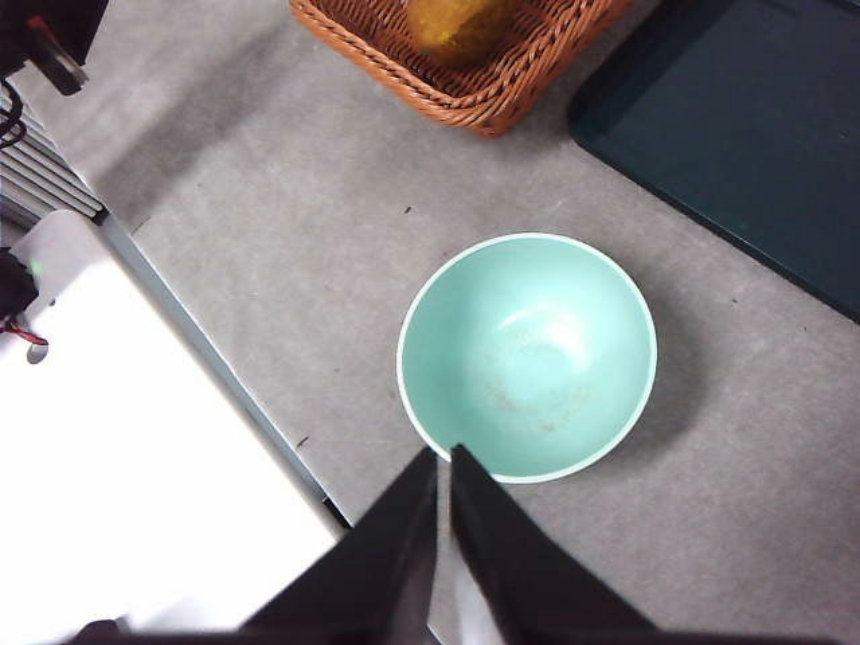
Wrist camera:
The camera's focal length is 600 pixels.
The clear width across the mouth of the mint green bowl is 4.4 inches.
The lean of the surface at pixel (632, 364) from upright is 30°.
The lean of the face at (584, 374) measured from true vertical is 67°.
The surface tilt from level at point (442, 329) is 64°.
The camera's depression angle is 64°.
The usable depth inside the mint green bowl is 2.0 inches.
